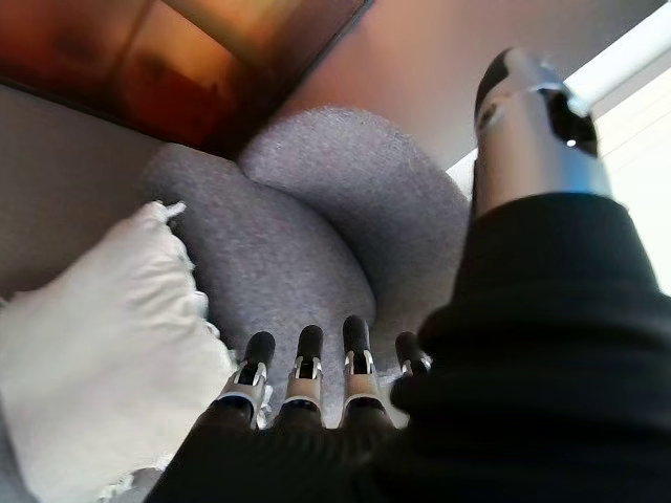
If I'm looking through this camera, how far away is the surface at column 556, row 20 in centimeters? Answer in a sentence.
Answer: The picture puts the surface at column 556, row 20 at a depth of 93.4 cm.
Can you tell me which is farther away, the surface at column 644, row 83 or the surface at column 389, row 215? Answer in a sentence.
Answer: As for the surface at column 644, row 83 and the surface at column 389, row 215, the farther away is the surface at column 644, row 83.
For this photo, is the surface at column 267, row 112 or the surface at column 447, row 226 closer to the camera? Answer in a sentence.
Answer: When the surface at column 267, row 112 and the surface at column 447, row 226 are compared by distance to the camera, the closer is the surface at column 447, row 226.
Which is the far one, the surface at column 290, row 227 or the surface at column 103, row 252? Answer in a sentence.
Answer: Of the surface at column 290, row 227 and the surface at column 103, row 252, the more remote from the camera is the surface at column 290, row 227.
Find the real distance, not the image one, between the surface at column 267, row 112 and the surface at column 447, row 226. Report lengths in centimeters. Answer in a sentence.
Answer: The direct distance between the surface at column 267, row 112 and the surface at column 447, row 226 works out to 95.7 cm.
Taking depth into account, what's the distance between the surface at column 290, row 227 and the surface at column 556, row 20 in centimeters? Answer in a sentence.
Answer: The distance separating the surface at column 290, row 227 and the surface at column 556, row 20 is roughly 97.7 cm.
